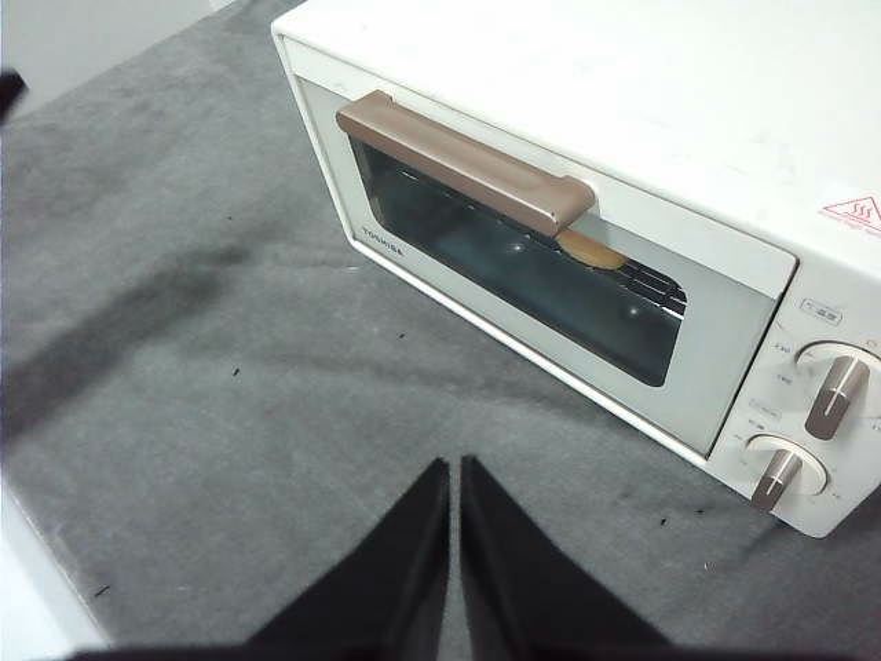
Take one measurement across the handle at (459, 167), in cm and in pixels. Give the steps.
True size ~ 2.3 cm
Opposite edges: (451, 186), (473, 141)
Size in the image = sqrt((473 - 451)**2 + (186 - 141)**2) = 50 px
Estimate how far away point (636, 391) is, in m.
0.346
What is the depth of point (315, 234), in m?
0.543
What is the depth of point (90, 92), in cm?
74.0
